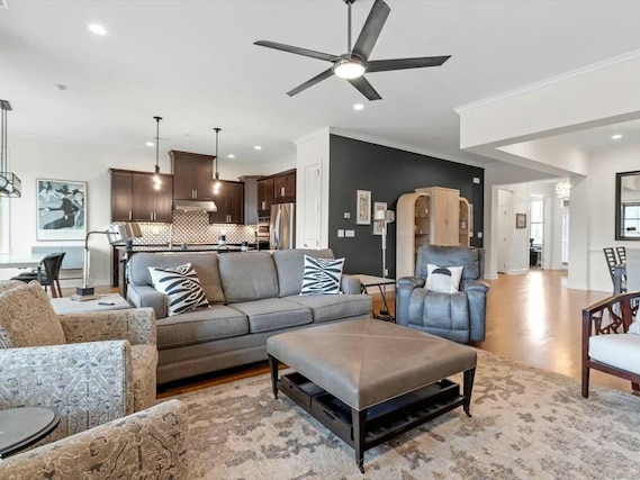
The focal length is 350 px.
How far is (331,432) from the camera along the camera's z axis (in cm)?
197

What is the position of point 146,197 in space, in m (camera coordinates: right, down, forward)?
(-3.48, -0.86, 7.10)

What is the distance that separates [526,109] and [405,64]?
7.71 feet

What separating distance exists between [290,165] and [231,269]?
4.88 metres

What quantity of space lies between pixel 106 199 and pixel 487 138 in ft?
22.4

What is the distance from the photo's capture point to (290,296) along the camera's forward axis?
3707 mm

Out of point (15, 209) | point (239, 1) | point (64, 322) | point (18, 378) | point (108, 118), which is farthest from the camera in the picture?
point (15, 209)

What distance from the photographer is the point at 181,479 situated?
3.50ft

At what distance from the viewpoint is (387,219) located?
538 cm

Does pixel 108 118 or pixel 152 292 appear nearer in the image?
pixel 152 292

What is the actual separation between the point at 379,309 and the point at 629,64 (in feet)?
12.4

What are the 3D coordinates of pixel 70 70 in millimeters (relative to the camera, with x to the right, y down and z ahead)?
(-2555, -1740, 3624)

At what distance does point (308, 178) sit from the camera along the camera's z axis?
595 centimetres

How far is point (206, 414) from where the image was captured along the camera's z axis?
2.23m

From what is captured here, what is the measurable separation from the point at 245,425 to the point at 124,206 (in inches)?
242

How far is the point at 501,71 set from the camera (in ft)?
11.5

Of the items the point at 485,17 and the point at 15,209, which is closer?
the point at 485,17

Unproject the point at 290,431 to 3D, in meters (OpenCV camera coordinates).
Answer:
(-0.17, 1.11, 2.03)

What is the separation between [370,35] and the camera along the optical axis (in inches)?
84.4

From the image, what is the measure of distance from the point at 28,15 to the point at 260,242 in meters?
5.64

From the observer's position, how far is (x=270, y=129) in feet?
18.7

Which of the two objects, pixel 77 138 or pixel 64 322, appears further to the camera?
pixel 77 138

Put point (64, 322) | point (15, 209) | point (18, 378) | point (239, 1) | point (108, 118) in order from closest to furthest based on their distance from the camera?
1. point (18, 378)
2. point (64, 322)
3. point (239, 1)
4. point (108, 118)
5. point (15, 209)
